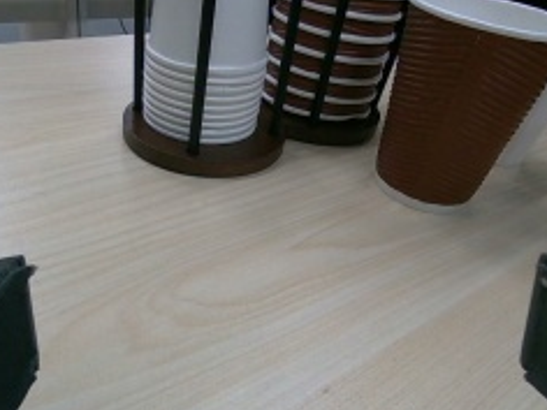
How far does the camera sit from the surface at x=311, y=33? No need to be exact.
33 centimetres

What's the z-distance of the surface at x=434, y=218 from the camera? No need to be exact.
31 centimetres

Where along the depth axis is the surface at x=1, y=237, counting from the camera? No need to be exact.
22 centimetres

Of the surface at x=33, y=242 and the surface at x=86, y=84, which lies nearer to the camera?
the surface at x=33, y=242

the depth at the surface at x=265, y=177? No need to be exact.
31 centimetres

Please estimate how far the surface at x=1, y=237 lies from the surface at x=390, y=288. No need to be exact.
18 centimetres

Tell me the distance from the camera to the surface at x=390, y=288. No need to be exact.
25 centimetres

dist the surface at x=33, y=242 to the surface at x=86, y=84? No need to be exact.
20 centimetres

